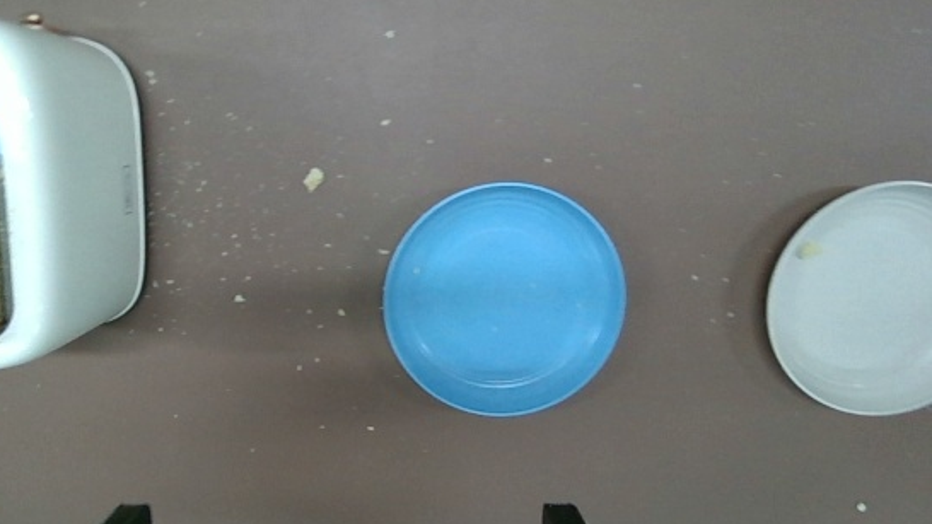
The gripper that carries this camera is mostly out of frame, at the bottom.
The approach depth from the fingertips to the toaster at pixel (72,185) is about 27.2 centimeters.
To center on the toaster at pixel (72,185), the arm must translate left.
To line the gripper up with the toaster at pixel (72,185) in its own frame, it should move 19.7 centimeters to the left and 9.3 centimeters up.
